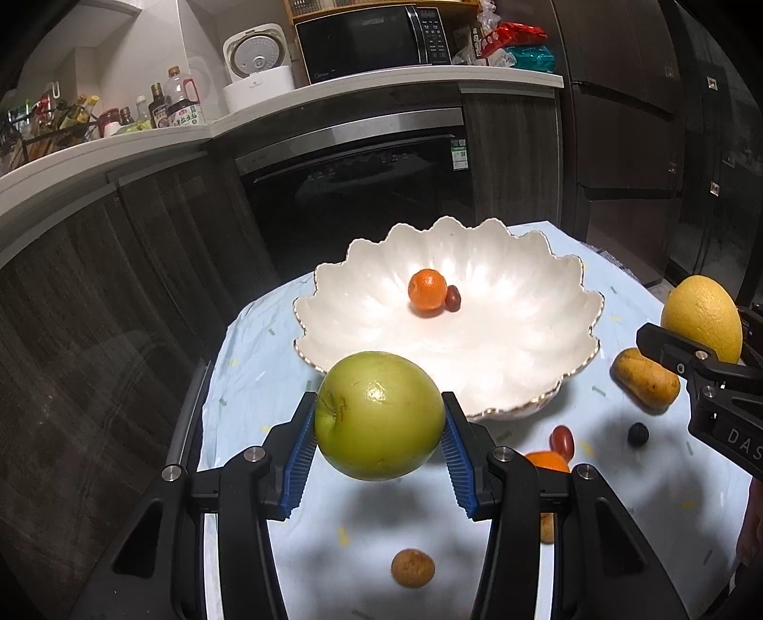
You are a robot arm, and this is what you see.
(1) If a robot asked for the rightmost of the green apple and the red fruit located at column 562, row 440 picked the green apple, did it make a mistake?
[A] no
[B] yes
Solution: B
(2) Should a person facing the camera turn right to look at the red fruit located at column 562, row 440?
[A] no
[B] yes
Solution: A
(3) To stretch a string straight from the camera to one object, which needs the longer string, the green apple or the red fruit located at column 562, row 440?
[A] the red fruit
[B] the green apple
Solution: A
(4) If something moved straight from the lens to each object at the same pace, which trip, to the red fruit located at column 562, row 440 or the green apple, would be slower?
[A] the red fruit
[B] the green apple
Solution: A
